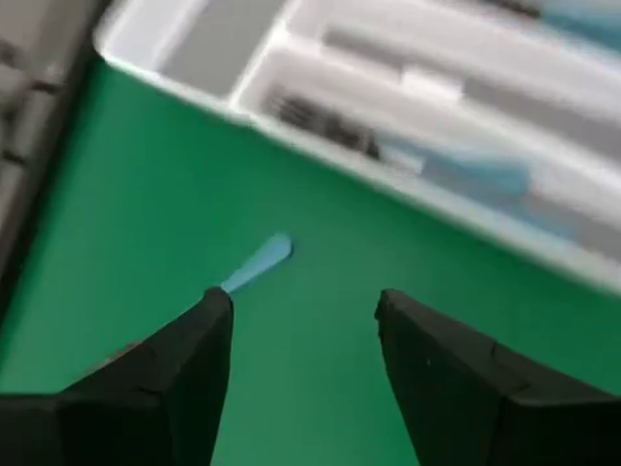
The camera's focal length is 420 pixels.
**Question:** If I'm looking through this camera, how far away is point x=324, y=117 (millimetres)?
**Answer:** 297 mm.

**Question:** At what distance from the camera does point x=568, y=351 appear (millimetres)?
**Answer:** 239 mm or so.

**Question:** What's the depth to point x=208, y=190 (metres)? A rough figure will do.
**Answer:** It's roughly 0.31 m from the lens.

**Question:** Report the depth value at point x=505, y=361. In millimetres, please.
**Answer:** Somewhere near 70 mm.

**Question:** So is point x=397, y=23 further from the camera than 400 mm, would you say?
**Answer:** No.

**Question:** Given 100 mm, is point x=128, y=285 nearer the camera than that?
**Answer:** No.

